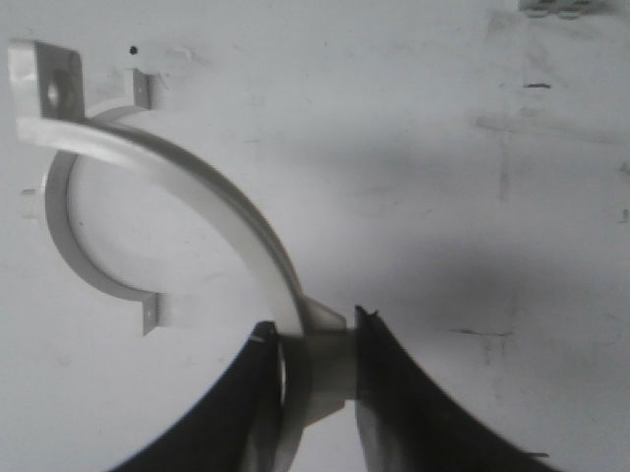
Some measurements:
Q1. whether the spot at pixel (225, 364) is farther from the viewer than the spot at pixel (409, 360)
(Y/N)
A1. Y.

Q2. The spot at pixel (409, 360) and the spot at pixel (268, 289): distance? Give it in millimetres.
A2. 35

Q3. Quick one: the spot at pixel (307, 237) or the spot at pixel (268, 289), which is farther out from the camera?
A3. spot at pixel (307, 237)

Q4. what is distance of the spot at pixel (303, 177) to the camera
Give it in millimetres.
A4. 286

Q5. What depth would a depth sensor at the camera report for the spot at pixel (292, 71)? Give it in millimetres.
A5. 282

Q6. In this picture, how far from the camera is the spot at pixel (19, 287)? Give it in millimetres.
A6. 301

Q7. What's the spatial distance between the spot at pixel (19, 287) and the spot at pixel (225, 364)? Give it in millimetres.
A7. 136

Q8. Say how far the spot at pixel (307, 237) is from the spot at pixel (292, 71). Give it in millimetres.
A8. 97

